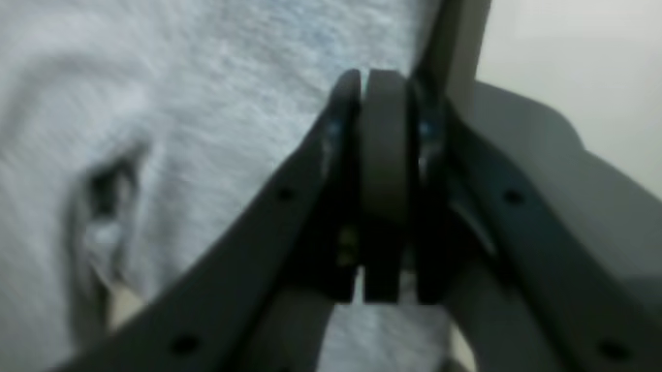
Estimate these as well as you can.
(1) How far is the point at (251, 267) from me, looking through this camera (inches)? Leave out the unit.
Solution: 2.8
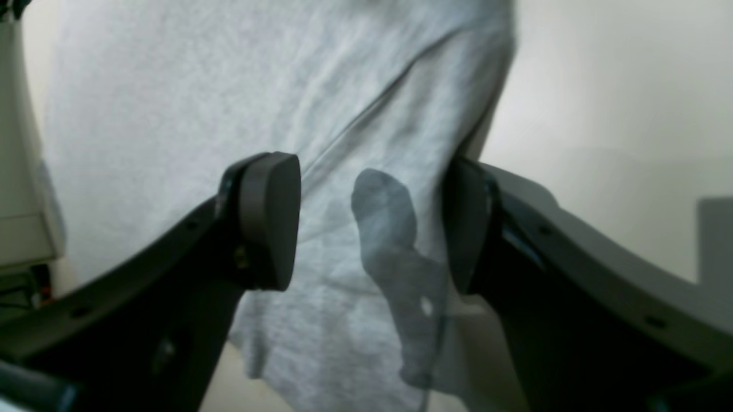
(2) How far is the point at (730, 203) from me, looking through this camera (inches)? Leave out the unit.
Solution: 3.4
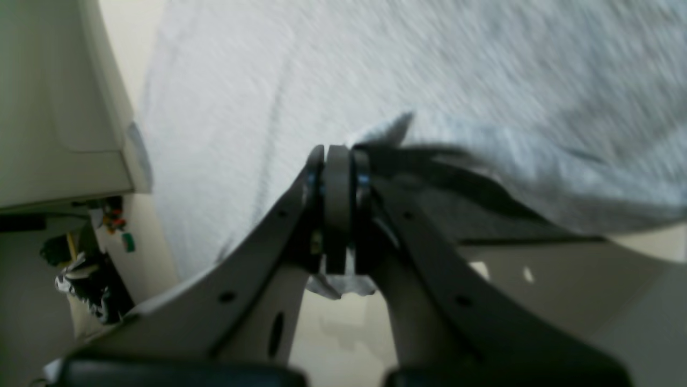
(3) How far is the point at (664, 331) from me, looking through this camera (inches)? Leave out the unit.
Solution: 5.0
